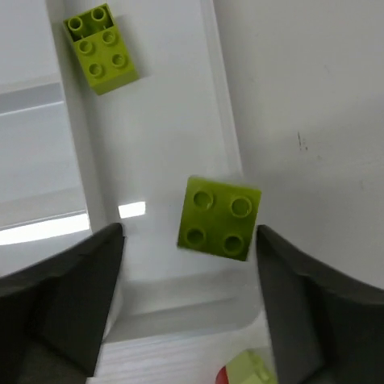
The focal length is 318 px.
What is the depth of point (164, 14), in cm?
22.4
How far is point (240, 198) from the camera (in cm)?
13.0
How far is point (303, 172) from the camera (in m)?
0.228
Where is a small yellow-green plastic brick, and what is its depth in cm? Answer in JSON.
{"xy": [219, 219], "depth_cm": 13.2}
